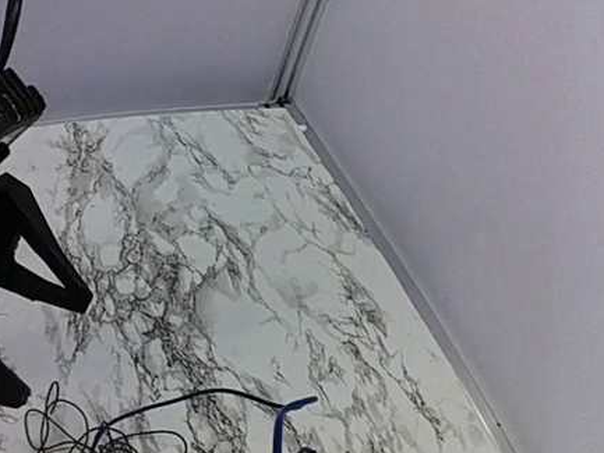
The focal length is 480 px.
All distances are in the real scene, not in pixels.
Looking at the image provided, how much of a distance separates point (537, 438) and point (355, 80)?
1.801 ft

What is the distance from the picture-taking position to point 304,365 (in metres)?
0.501

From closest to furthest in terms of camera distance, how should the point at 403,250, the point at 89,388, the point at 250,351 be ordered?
the point at 89,388
the point at 250,351
the point at 403,250

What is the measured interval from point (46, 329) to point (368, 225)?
1.461 feet

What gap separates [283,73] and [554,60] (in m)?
0.514

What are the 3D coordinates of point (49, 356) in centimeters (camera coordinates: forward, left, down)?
(41.1, 24.5, 12.6)

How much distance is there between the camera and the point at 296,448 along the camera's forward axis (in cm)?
43.5

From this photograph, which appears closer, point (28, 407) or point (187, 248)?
point (28, 407)

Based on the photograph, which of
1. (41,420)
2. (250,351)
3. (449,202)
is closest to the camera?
(41,420)

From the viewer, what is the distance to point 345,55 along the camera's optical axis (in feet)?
2.311

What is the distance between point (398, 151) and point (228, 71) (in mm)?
335

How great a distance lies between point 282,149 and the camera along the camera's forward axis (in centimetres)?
73.3

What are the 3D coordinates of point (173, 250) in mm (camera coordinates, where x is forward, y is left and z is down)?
(545, 149, 27)

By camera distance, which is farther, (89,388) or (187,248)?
(187,248)

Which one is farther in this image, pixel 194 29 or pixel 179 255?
pixel 194 29

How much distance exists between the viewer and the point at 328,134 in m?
0.775

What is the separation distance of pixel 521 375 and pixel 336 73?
51.1 cm

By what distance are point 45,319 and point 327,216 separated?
1.277ft

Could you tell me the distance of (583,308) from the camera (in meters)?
0.427

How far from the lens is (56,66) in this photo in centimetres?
61.9

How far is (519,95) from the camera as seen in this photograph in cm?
46.4

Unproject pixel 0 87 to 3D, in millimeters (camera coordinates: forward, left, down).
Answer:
(152, 113, -54)

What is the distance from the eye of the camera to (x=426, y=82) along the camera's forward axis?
57.6 cm
